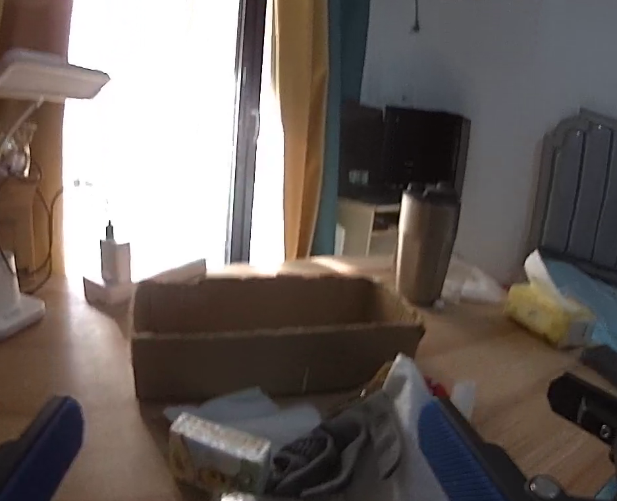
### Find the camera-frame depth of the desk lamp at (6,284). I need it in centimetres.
38.6 centimeters

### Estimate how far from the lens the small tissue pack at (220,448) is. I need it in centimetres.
21.3 centimeters

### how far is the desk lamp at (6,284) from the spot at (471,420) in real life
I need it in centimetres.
53.1 centimeters

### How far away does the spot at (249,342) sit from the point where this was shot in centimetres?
30.3 centimeters

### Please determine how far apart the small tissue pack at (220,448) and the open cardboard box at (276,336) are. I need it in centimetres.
11.0 centimeters

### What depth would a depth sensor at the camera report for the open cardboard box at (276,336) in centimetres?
30.8 centimeters

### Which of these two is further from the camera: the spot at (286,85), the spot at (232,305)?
the spot at (286,85)

